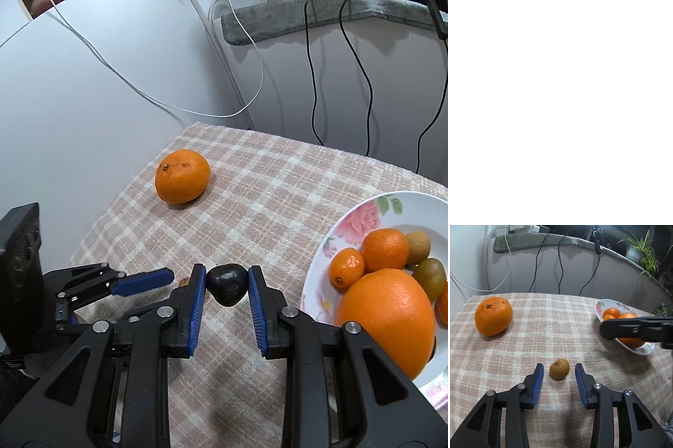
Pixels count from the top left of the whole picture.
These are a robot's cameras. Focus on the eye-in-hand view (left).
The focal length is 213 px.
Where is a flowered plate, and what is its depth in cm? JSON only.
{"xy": [377, 214], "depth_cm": 13.9}
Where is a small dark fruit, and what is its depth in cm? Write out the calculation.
Position in the image: (227, 283)
Edges: (212, 295), (245, 269)
Size in pixels = √((245 - 212)² + (295 - 269)²) = 42 px
Actual size ≈ 2.4 cm
Depth = focal length · actual size / size in pixels = 213 · 2.4 / 42 = 12.2 cm
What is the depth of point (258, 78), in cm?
40.1
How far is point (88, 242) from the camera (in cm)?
31.5
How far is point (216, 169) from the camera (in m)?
0.29
